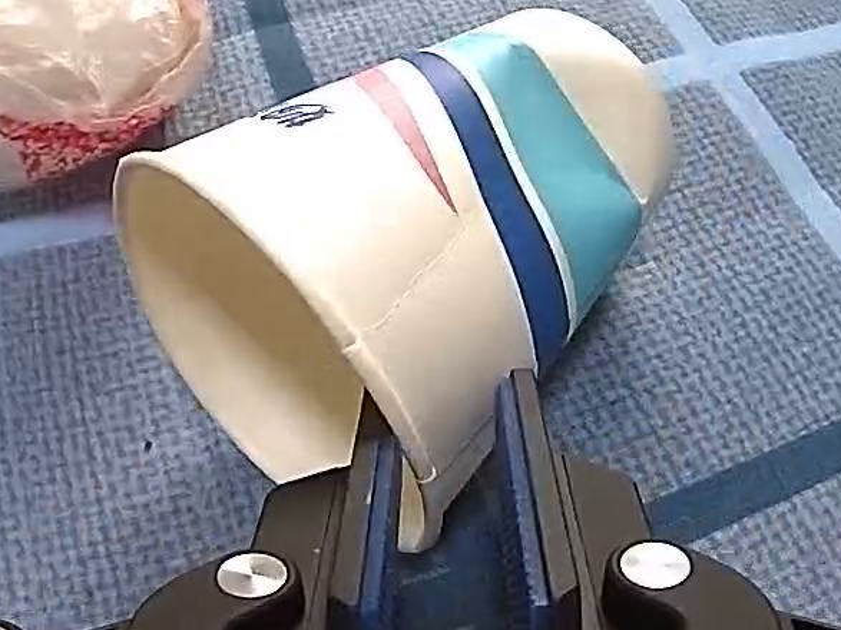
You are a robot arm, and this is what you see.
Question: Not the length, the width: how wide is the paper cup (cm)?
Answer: 6.0 cm, roughly.

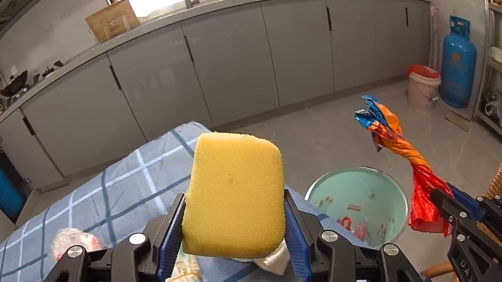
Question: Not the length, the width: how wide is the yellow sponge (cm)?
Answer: 4.8 cm, roughly.

